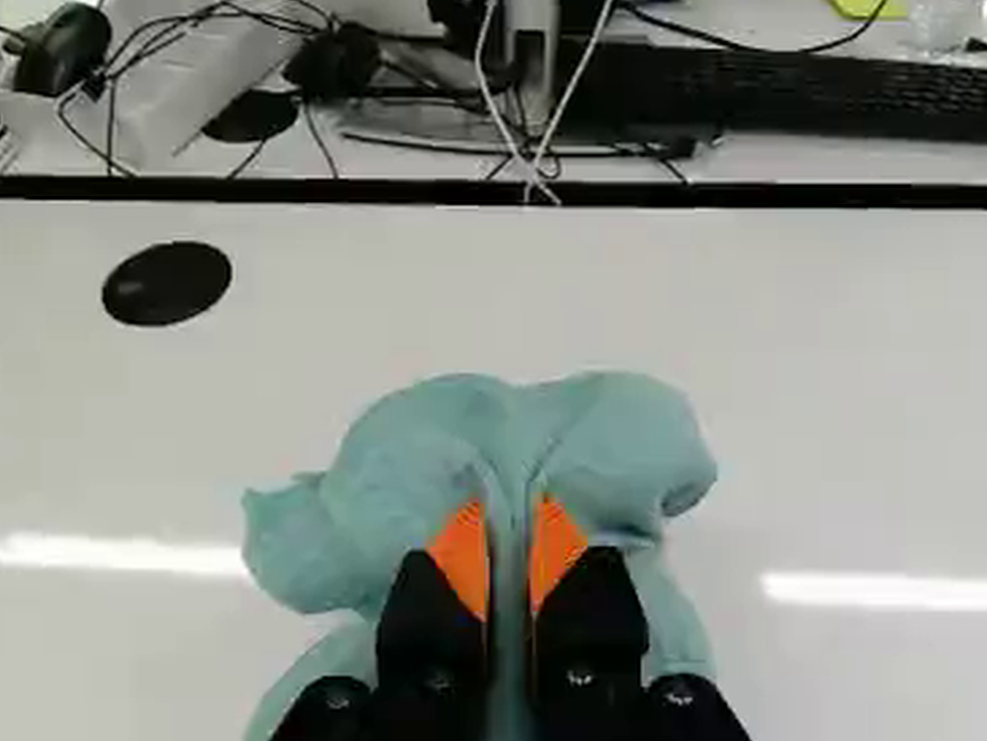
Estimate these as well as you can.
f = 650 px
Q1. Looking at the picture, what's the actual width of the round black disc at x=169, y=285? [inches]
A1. Roughly 3.6 in

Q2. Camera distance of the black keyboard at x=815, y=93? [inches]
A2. Roughly 22.0 in

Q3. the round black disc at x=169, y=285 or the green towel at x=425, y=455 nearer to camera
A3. The green towel

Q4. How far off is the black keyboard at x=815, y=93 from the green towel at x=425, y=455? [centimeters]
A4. Roughly 54.8 cm

